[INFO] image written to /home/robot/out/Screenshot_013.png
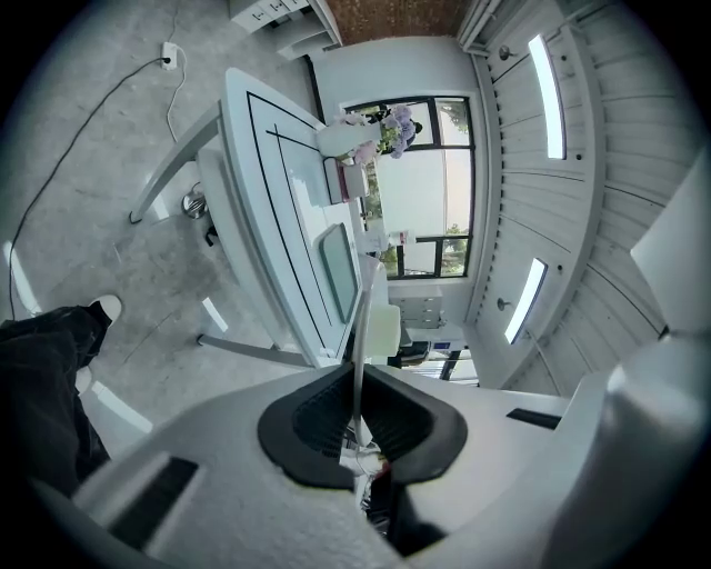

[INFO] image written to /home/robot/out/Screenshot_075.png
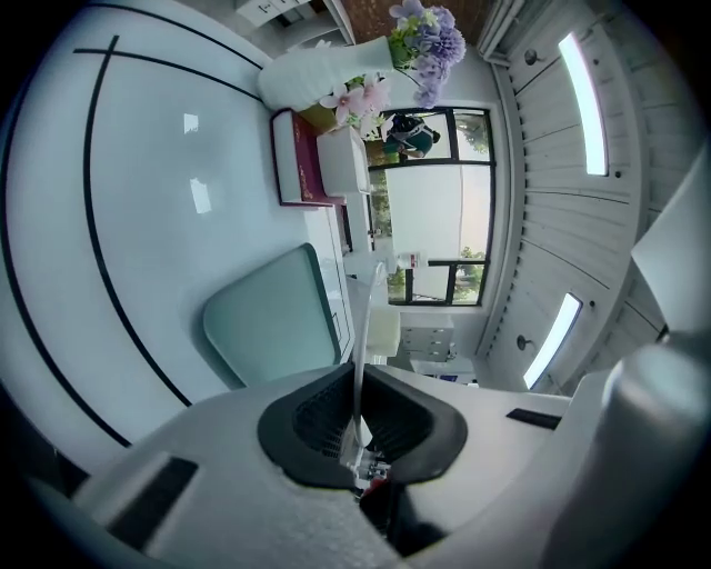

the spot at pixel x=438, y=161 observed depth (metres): 2.2
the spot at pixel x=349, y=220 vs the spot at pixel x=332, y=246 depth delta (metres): 2.2
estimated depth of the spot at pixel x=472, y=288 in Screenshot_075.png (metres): 3.0
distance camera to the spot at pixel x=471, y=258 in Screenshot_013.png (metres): 3.2
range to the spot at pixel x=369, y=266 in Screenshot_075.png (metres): 2.6
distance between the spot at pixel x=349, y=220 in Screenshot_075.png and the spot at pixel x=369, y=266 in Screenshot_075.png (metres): 0.8
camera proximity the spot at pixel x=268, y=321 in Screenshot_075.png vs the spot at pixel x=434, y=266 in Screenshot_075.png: spot at pixel x=268, y=321 in Screenshot_075.png
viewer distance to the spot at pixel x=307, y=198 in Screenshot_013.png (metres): 0.4
